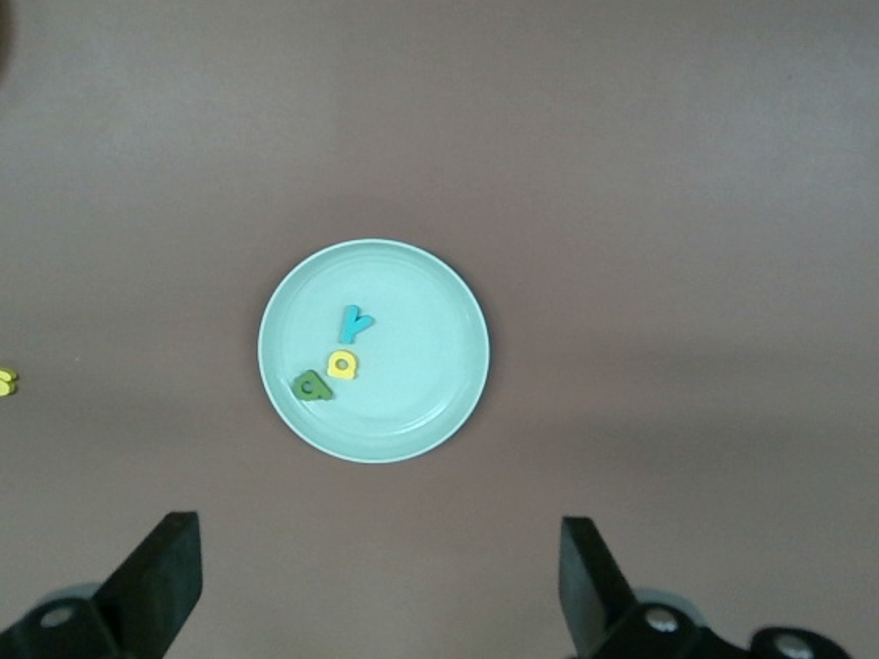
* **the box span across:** not in this picture
* **width across the green plate:** 200 mm
